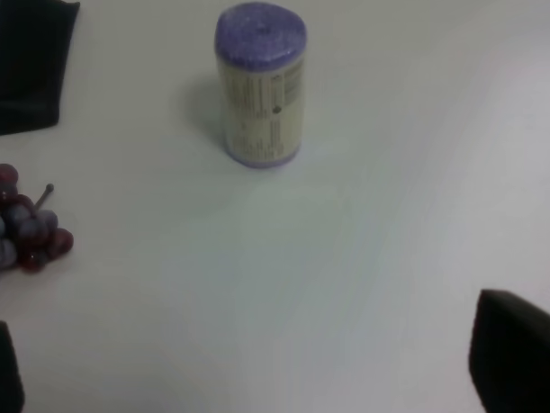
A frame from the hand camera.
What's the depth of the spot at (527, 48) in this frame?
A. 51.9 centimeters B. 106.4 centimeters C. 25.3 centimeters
A. 51.9 centimeters
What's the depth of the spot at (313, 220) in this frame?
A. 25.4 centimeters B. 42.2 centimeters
B. 42.2 centimeters
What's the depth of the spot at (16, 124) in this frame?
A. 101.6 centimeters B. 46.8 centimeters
B. 46.8 centimeters
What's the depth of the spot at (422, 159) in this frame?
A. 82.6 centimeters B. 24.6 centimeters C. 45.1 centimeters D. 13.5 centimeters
C. 45.1 centimeters
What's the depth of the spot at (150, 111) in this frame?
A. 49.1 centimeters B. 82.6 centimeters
A. 49.1 centimeters
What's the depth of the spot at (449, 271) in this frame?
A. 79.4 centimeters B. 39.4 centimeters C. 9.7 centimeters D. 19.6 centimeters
B. 39.4 centimeters
